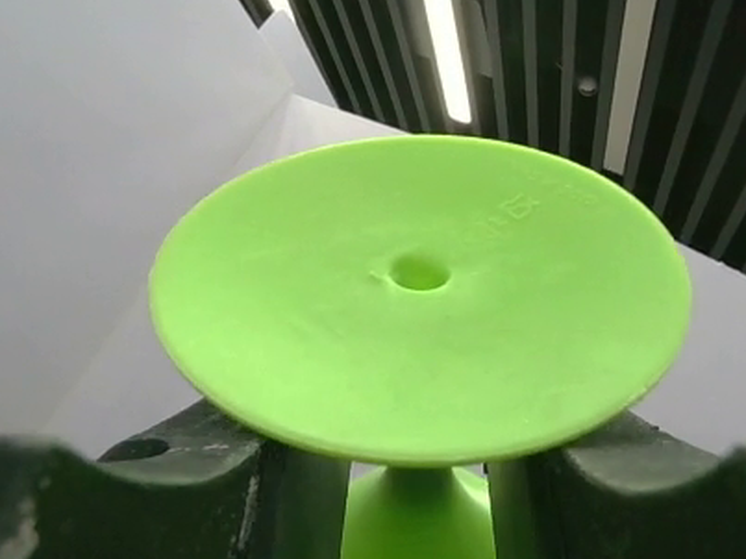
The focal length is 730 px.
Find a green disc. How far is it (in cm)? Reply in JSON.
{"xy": [406, 300], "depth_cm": 9.6}
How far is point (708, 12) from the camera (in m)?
2.164
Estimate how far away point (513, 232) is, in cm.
11.0
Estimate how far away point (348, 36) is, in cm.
330.9
